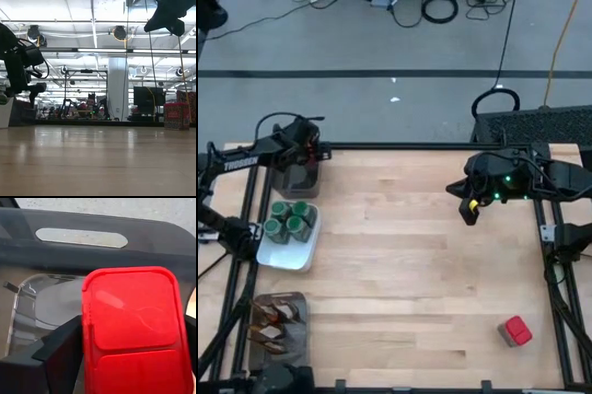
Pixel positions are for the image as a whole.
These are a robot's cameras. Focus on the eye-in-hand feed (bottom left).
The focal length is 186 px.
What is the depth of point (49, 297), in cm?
15.7
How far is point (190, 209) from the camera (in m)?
1.21
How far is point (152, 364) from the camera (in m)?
0.08
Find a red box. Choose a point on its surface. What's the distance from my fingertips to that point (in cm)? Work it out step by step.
Where the fingertips would meet: at (129, 325), depth ≈ 11.0 cm
Red box: at (132, 325), depth ≈ 8.2 cm
Ahead = object depth - fingertip depth = 8.2 - 11.0 = -2.8 cm
Right of the fingertips ≈ -0.1 cm
Down from the fingertips ≈ -0.5 cm
Distance = sqrt(ahead^2 + right^2 + down^2) = sqrt((-2.8)^2 + (-0.1)^2 + (-0.5)^2) = 2.8 cm
